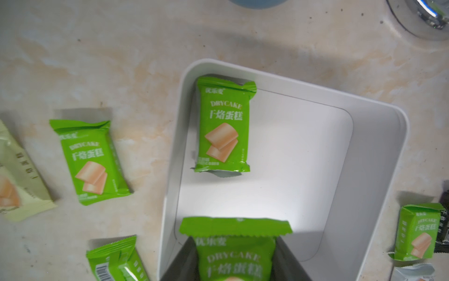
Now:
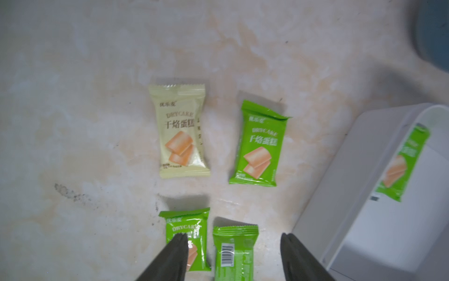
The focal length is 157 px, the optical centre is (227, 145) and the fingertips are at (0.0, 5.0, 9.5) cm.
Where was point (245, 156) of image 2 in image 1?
[77, 176]
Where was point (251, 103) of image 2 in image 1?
[59, 121]
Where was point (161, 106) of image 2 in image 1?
out of view
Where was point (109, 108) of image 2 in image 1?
out of view
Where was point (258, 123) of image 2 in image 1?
[72, 139]
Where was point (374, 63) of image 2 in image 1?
[188, 27]
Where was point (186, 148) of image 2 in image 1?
[9, 189]
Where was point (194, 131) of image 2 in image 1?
[11, 170]
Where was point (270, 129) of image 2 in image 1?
[89, 141]
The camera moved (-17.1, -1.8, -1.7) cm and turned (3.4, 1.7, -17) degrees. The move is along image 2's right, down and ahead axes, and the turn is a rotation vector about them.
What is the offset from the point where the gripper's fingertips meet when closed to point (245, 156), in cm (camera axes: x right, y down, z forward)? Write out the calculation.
Same point in image 1: (77, 176)
Lens distortion: small
Without the rotation = (77, 176) rotated by (-3.4, -1.7, 17) degrees = (63, 139)
Disparity in x = 63 − 245 = -182 px
Pixels from centre = 63 − 227 = -164 px
Depth = (focal length × move right − pixels from centre × move ahead) ÷ disparity = (157 × (-17.1) − (-164) × (-1.7)) ÷ (-182) = (-2684.7 − 278.8) ÷ (-182) = -2963.5 ÷ (-182) = 16.3 cm
Right of the camera = (x − centre x) × depth ÷ focal length = (245 − 227) × 16.3 ÷ 157 = 1.9 cm
Down from the camera = (y − centre y) × depth ÷ focal length = (156 − 145) × 16.3 ÷ 157 = 1.1 cm
From the fingertips = (right, down, depth) − fingertips = (1.9, 1.1, 16.3) − (0.0, 5.0, 9.5) = (1.9, -3.9, 6.8) cm
If I closed now, would that point be between the fingertips? no
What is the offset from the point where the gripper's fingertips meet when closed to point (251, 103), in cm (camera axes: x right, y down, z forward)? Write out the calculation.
Same point in image 1: (59, 121)
Lens distortion: small
Without the rotation = (59, 121) rotated by (-3.4, -1.7, 17) degrees = (65, 80)
Disparity in x = 65 − 251 = -186 px
Pixels from centre = 65 − 227 = -162 px
Depth = (focal length × move right − pixels from centre × move ahead) ÷ disparity = (157 × (-17.1) − (-162) × (-1.7)) ÷ (-186) = (-2684.7 − 275.4) ÷ (-186) = -2960.1 ÷ (-186) = 15.9 cm
Right of the camera ≈ 2.4 cm
Down from the camera ≈ -4.0 cm
From the fingertips = (right, down, depth) − fingertips = (2.4, -4.0, 15.9) − (0.0, 5.0, 9.5) = (2.4, -9.0, 6.4) cm
If I closed now, would that point be between the fingertips? no
